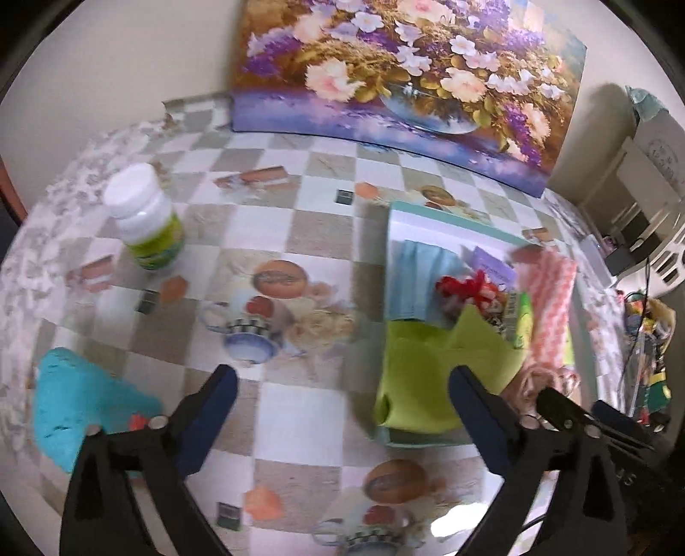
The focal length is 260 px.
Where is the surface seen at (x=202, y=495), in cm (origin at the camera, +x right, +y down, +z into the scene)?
(-10.6, 15.4, 13.5)

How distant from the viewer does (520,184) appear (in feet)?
1.245

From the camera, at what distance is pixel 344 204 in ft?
0.939

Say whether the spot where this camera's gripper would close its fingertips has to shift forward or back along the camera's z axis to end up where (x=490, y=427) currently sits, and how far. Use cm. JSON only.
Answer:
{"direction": "back", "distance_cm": 6.1}

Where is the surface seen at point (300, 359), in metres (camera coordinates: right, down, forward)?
(-0.032, 0.052, 0.201)

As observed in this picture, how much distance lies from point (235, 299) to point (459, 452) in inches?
9.28

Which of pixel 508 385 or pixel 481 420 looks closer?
pixel 481 420

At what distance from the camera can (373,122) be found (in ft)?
1.106

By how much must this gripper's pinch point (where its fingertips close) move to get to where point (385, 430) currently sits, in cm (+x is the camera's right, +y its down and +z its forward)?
(2.9, 5.5, 2.4)

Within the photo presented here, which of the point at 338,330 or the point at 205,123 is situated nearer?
the point at 338,330

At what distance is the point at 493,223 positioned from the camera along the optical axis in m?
0.317

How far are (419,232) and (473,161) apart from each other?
0.227 m

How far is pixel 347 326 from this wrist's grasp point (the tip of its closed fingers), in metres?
0.089

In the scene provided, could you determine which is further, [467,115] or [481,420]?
[467,115]

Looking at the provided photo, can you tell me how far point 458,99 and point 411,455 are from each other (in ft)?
1.515

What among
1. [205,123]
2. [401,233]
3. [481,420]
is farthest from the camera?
[205,123]

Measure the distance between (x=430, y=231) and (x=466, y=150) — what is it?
0.211 m

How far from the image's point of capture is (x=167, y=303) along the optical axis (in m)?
0.203

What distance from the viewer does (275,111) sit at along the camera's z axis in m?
0.324

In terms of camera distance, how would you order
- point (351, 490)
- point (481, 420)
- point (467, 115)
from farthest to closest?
1. point (467, 115)
2. point (351, 490)
3. point (481, 420)

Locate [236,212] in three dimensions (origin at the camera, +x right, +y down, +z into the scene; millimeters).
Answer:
(-114, -89, 262)

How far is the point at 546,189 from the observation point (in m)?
0.434

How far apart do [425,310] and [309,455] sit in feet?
0.475

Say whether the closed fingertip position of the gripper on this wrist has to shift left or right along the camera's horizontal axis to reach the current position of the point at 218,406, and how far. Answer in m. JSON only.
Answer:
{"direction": "left", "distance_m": 0.047}

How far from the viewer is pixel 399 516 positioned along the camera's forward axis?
5.80 inches

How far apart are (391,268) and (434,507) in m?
0.221

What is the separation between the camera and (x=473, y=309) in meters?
0.172
